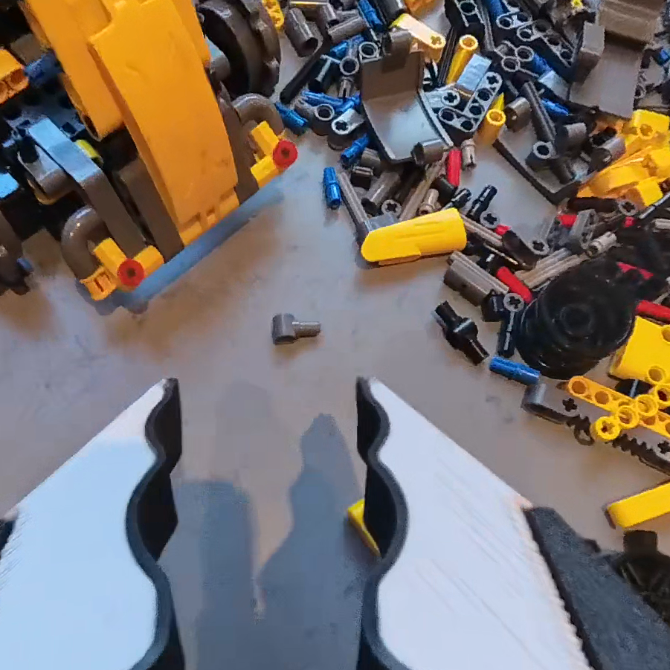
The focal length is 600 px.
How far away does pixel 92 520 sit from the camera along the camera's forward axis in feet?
0.28

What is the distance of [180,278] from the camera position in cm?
21.3

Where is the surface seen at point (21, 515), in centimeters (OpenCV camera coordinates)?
(-4.9, 2.8, 8.4)

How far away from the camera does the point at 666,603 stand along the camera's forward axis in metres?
0.17

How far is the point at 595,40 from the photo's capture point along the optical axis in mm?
255

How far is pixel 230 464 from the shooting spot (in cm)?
18.6

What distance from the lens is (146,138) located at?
0.17 meters

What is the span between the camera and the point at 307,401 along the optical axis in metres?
0.20

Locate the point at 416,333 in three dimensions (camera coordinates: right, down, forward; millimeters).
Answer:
(26, 2, 216)

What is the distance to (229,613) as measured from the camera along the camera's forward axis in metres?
0.16

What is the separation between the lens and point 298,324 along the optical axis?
0.20 metres
